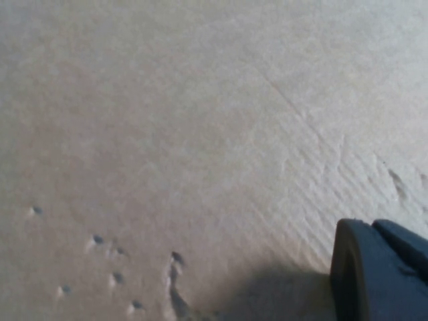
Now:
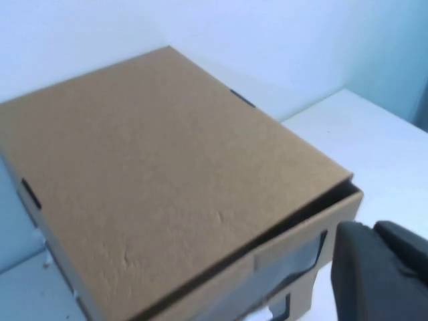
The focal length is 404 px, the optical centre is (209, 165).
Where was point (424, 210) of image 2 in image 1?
out of view
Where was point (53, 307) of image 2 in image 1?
out of view
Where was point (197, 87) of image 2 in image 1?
out of view
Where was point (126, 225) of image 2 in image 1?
[173, 168]
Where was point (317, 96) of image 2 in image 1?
out of view
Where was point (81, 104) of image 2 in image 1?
out of view
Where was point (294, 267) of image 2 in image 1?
out of view
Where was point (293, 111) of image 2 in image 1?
out of view
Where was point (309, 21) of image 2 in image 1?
out of view
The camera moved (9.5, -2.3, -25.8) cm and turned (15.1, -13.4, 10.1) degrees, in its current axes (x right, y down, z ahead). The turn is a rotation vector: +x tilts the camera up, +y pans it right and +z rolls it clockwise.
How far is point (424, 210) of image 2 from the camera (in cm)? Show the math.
Same point in image 1: out of view, so can't triangulate
Estimated depth ≈ 69.4 cm
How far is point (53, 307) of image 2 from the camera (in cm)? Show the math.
Same point in image 1: out of view, so can't triangulate
Estimated depth ≈ 57.8 cm
